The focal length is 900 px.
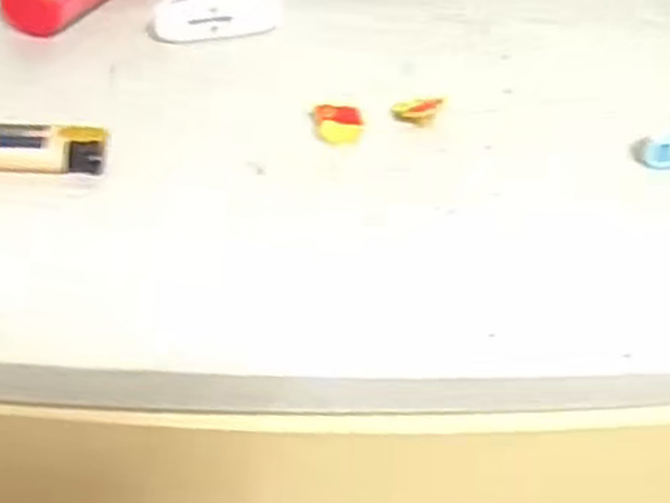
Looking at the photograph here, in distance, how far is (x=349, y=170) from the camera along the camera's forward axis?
0.389 meters

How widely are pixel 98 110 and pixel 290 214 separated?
0.101m

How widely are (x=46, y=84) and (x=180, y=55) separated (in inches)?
2.60

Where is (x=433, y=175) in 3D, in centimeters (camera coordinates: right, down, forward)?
(4.3, -3.3, 39.4)

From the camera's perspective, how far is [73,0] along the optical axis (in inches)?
17.47

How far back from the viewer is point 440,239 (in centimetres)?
37.7

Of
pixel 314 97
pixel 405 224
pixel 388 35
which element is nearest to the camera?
pixel 405 224

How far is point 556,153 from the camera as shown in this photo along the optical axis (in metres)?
0.404

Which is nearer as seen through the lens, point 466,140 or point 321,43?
point 466,140

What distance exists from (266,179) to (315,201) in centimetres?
2.3

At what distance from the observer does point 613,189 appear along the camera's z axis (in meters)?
0.393

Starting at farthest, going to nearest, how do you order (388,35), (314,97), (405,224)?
1. (388,35)
2. (314,97)
3. (405,224)

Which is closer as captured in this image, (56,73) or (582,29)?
(56,73)

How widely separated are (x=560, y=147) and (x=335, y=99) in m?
0.104

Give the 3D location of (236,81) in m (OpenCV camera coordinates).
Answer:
(-0.046, -0.079, 0.423)

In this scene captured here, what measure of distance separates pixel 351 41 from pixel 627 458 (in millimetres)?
272

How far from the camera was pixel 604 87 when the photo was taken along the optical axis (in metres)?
0.438

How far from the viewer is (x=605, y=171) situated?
0.398 metres

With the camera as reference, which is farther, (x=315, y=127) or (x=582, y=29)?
(x=582, y=29)

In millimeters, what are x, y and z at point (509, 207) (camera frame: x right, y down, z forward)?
(74, -18, 387)

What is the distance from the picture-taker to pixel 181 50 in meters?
0.446

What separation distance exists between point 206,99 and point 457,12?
173 millimetres

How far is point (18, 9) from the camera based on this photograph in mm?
436
